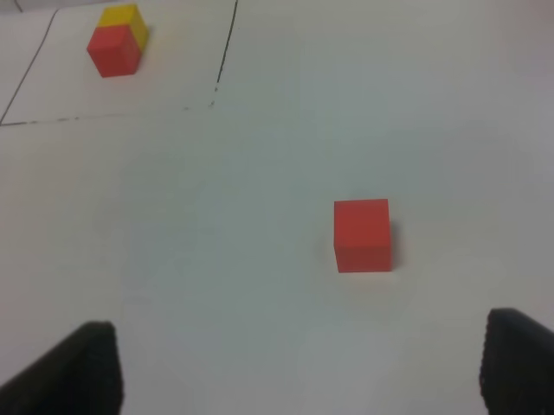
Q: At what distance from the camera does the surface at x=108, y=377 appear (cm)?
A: 11.1 cm.
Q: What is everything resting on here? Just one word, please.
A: Table
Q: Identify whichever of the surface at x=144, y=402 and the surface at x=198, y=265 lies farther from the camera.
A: The surface at x=198, y=265.
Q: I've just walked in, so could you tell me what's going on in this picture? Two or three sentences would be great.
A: A red block sits by itself on a pale, mostly empty tabletop, with another red block and a yellow one close together near the top left. Thin dark lines run across the surface in the upper left. The dark, blurry tips of a gripper poke in at the bottom corners.
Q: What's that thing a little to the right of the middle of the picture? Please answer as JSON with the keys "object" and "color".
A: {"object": "block", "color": "red"}
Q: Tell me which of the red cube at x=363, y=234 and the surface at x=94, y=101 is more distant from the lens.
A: The surface at x=94, y=101.
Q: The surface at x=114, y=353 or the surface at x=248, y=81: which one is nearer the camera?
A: The surface at x=114, y=353.
